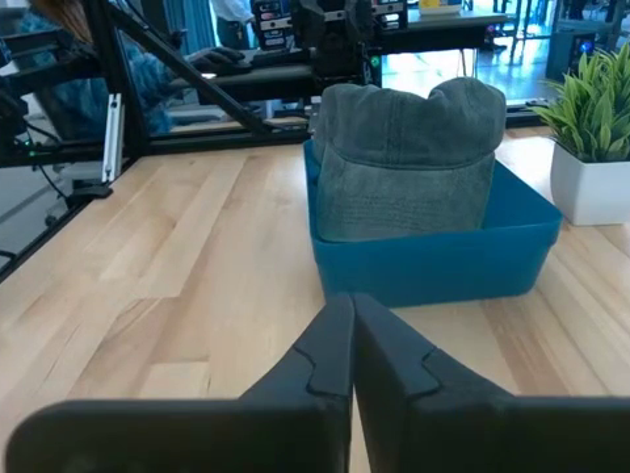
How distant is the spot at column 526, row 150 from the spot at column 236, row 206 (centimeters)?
About 41 cm
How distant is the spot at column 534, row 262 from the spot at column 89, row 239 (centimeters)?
About 45 cm
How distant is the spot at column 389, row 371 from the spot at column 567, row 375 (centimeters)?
About 25 cm
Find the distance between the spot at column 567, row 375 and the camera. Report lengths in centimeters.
About 26 cm
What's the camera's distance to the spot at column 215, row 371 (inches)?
About 11 in
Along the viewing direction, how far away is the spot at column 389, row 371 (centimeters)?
About 7 cm
